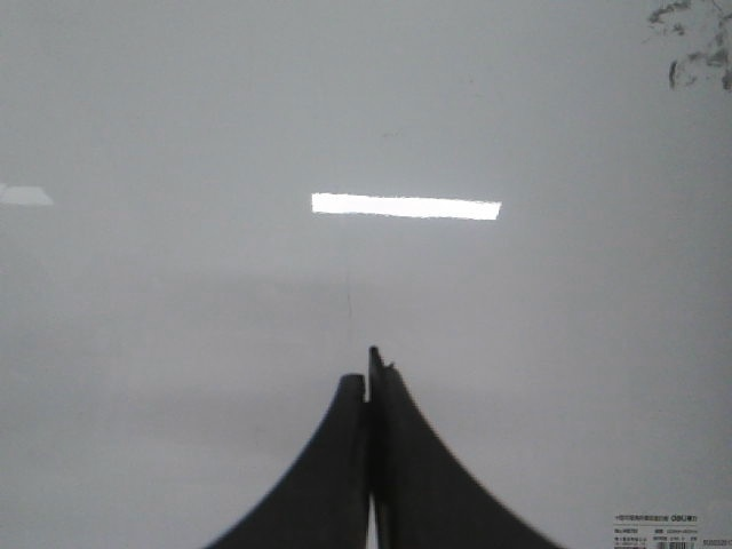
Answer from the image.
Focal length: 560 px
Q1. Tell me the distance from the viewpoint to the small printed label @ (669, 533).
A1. 30.5 cm

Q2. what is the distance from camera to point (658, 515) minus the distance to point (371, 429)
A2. 21.6 cm

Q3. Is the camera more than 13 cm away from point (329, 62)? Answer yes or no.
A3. Yes

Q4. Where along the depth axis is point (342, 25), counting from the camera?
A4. 31.3 cm

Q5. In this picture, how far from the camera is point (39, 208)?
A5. 31.4 cm

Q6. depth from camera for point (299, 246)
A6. 31.4 cm

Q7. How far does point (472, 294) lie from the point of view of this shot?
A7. 31.3 cm

